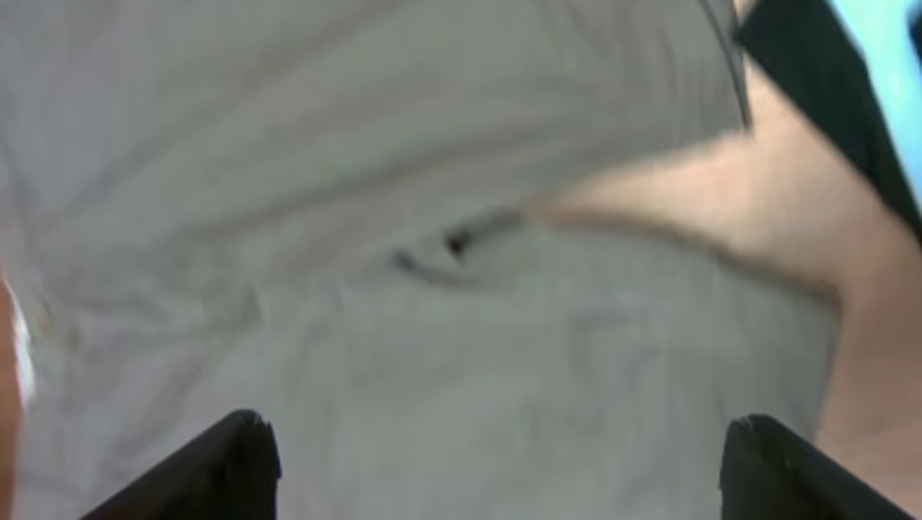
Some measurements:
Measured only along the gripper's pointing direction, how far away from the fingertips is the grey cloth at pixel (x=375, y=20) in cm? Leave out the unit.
34.8

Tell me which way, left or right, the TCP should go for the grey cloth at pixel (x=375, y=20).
left

